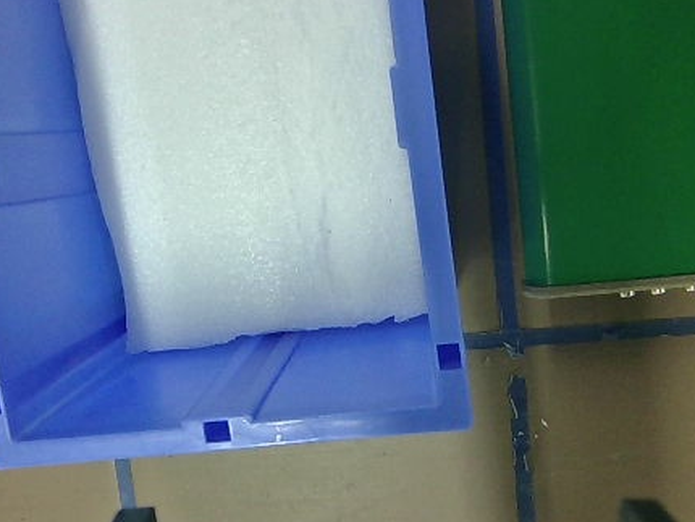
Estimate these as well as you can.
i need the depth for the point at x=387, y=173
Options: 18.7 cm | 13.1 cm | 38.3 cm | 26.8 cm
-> 38.3 cm
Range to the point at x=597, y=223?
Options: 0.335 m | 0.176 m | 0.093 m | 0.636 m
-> 0.335 m
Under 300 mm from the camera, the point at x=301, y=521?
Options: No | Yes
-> No
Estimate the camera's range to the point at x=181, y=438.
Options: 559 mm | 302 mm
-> 302 mm
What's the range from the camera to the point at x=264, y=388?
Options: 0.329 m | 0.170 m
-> 0.329 m
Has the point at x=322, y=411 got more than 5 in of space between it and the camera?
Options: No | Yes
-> Yes
